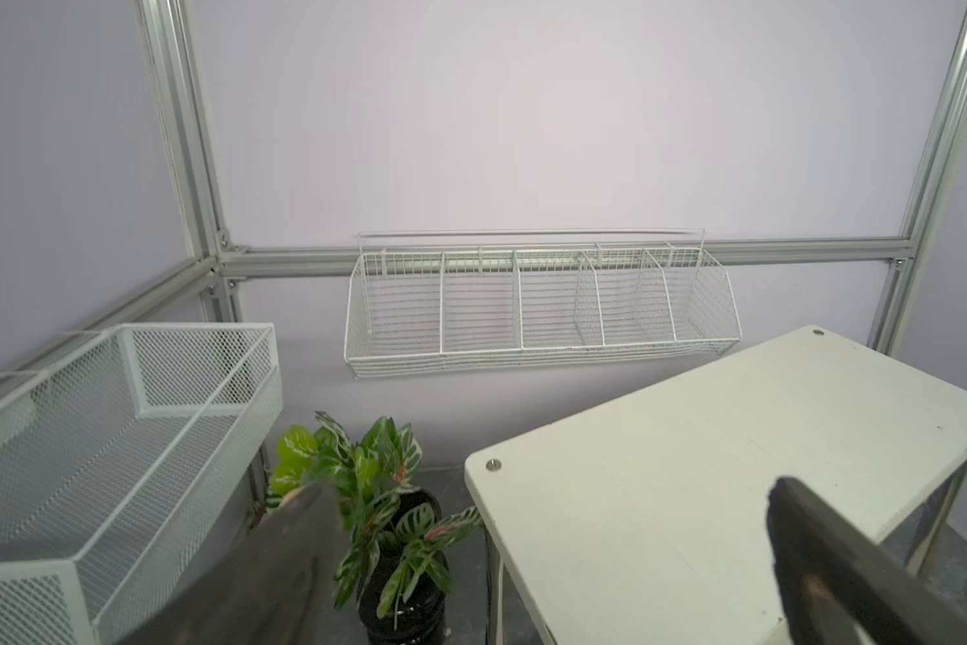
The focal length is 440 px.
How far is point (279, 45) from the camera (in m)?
0.56
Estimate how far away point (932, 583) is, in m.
0.64
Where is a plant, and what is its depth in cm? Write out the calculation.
Pixel: (372, 467)
Edges: (319, 427), (419, 579)
Apparent span = √((419 - 319)² + (579 - 427)²) = 182 px
True span ≈ 17.4 cm
Distance = focal length · true span / apparent span = 440 · 17.4 / 182 = 42.1 cm
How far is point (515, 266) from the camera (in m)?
0.69
